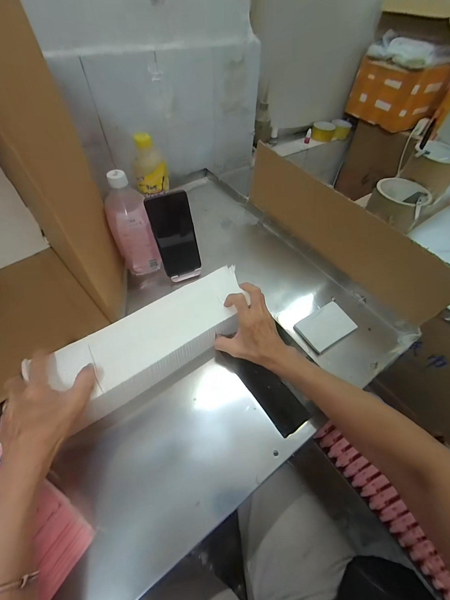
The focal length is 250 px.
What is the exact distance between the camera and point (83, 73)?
19.25 inches

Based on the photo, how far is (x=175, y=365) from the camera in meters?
0.40

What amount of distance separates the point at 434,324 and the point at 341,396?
0.35 metres

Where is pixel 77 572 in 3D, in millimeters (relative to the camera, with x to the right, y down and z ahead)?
(-163, 301, 283)

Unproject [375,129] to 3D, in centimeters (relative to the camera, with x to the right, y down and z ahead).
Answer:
(58.4, -66.2, 94.9)

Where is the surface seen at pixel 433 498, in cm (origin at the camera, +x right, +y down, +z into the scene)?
(21.6, 20.6, 26.0)

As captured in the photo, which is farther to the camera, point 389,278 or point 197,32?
point 197,32

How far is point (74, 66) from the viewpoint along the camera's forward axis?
1.567 ft

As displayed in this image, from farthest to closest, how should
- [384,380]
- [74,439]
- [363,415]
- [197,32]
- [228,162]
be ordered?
1. [228,162]
2. [384,380]
3. [197,32]
4. [74,439]
5. [363,415]

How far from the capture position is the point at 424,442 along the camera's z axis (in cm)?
28.0

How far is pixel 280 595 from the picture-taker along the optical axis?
0.38 meters

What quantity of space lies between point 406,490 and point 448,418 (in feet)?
1.52

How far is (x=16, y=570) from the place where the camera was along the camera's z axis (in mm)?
221

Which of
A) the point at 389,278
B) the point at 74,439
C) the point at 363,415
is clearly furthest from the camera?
the point at 389,278

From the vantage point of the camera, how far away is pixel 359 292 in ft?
1.64

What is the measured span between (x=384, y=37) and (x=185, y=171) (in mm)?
792

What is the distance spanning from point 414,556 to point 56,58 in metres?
1.00

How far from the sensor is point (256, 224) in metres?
0.65

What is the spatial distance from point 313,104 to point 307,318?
0.99 meters

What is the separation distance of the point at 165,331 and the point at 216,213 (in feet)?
1.29

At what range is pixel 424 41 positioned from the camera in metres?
0.74

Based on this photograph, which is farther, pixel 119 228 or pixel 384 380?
pixel 384 380

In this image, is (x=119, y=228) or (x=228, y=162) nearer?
(x=119, y=228)
